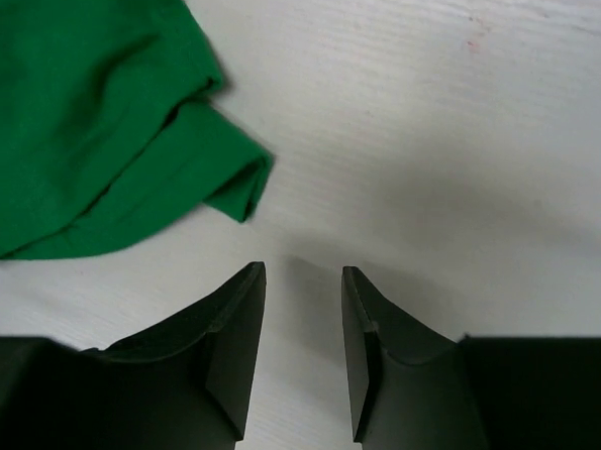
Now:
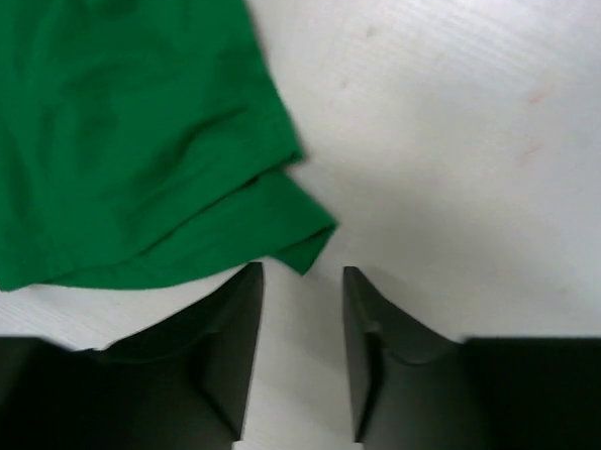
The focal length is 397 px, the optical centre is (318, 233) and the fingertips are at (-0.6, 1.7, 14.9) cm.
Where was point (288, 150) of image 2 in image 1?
[204, 76]
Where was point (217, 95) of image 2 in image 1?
[123, 21]
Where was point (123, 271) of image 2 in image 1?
[75, 237]
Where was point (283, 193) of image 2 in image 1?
[206, 127]
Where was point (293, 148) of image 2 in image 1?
[210, 73]
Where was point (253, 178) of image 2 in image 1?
[171, 112]
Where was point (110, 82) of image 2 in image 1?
[12, 25]
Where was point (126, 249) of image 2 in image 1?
[67, 212]
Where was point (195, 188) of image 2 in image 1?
[120, 134]
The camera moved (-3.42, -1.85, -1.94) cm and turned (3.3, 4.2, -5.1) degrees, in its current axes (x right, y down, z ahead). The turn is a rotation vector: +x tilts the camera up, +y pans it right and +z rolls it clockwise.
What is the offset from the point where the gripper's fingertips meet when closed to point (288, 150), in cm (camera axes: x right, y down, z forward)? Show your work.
Match in image 1: (204, 76)
Lens distortion: small
With the camera's turn undone = (204, 76) rotated by (-3.3, -4.2, 5.1) degrees = (188, 88)
Shift in x = 188 - 288 = -100 px
Pixels from centre = 188 - 318 = -130 px
Depth = (focal length * move right - pixels from centre * move ahead) / shift = (397 * (-3.42) - (-130) * (-1.94)) / (-100) = (-1357.74 - 252.2) / (-100) = -1609.94 / (-100) = 16.1 cm
Right of the camera = (x - centre x) * depth / focal length = (288 - 318) * 16.1 / 397 = -1.2 cm
Down from the camera = (y - centre y) * depth / focal length = (150 - 233) * 16.1 / 397 = -3.4 cm
From the fingertips = (right, down, depth) - fingertips = (-1.2, -3.4, 16.1) - (-0.6, 1.7, 14.9) = (-0.6, -5.1, 1.2) cm
Is that point where the fingertips would close? no
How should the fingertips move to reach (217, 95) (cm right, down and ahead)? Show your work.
Match in image 1: (123, 21)
Lens distortion: small
With the camera's turn undone = (123, 21) rotated by (-3.3, -4.2, 5.1) degrees = (111, 25)
Shift in x = 111 - 217 = -106 px
Pixels from centre = 111 - 318 = -207 px
Depth = (focal length * move right - pixels from centre * move ahead) / shift = (397 * (-3.42) - (-207) * (-1.94)) / (-106) = (-1357.74 - 401.58) / (-106) = -1759.32 / (-106) = 16.6 cm
Right of the camera = (x - centre x) * depth / focal length = (217 - 318) * 16.6 / 397 = -4.2 cm
Down from the camera = (y - centre y) * depth / focal length = (95 - 233) * 16.6 / 397 = -5.8 cm
From the fingertips = (right, down, depth) - fingertips = (-4.2, -5.8, 16.6) - (-0.6, 1.7, 14.9) = (-3.6, -7.5, 1.7) cm
Is that point where the fingertips would close? no
